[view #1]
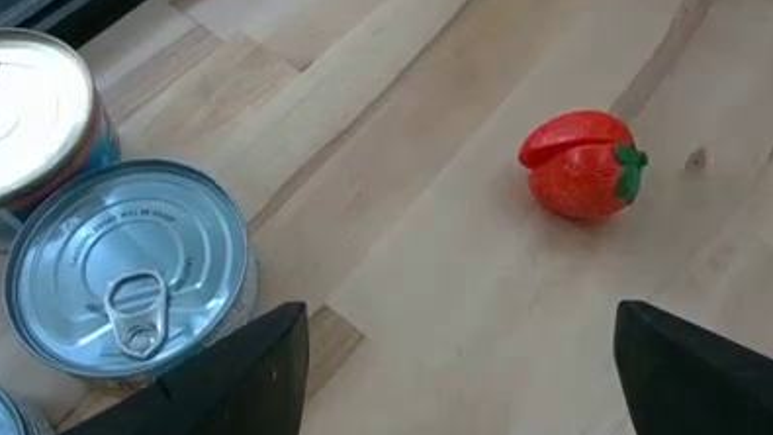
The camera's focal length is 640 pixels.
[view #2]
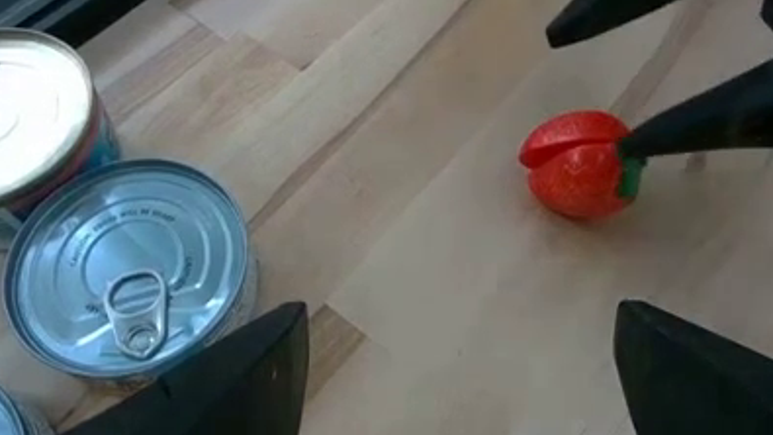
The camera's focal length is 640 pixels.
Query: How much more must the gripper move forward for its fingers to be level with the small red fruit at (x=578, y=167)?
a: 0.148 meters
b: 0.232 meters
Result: a
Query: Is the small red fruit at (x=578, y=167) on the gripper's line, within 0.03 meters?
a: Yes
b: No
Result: b
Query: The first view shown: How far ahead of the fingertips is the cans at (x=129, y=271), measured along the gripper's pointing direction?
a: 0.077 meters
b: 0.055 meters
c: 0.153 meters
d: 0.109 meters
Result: d
